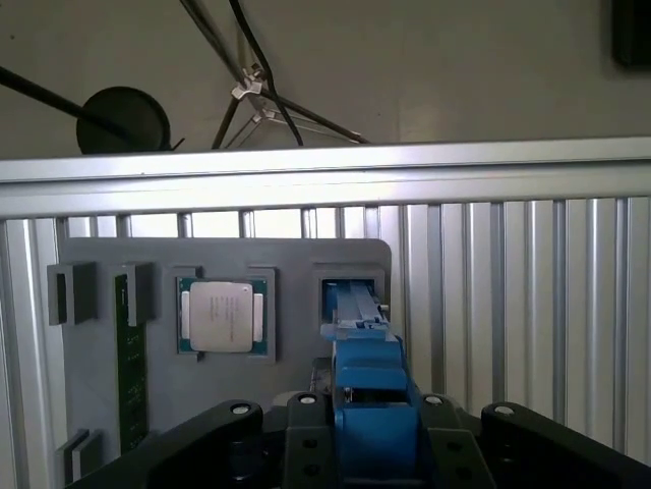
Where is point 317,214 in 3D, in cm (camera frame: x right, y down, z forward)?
(-0.5, -2.3, 26.2)

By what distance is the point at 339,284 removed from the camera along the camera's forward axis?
0.23 meters

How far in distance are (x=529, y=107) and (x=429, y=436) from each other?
115.5 centimetres

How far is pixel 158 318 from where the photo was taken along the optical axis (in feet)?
0.82

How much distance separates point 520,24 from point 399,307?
1107mm

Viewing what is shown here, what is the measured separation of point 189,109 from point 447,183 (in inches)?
36.83

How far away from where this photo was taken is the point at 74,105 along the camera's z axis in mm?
841

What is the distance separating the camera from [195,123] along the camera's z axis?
1032 millimetres

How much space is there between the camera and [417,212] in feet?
0.86

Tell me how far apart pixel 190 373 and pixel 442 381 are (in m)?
0.16

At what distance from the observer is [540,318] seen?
0.26 meters

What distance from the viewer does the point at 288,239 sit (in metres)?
0.26

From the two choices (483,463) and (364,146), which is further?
(364,146)

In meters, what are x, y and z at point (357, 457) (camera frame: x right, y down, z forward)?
(0.009, 0.055, 0.106)

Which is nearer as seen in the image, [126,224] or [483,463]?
[483,463]

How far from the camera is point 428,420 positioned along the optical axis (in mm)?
106

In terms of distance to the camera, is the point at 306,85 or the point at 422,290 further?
the point at 306,85

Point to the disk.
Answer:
(331,294)
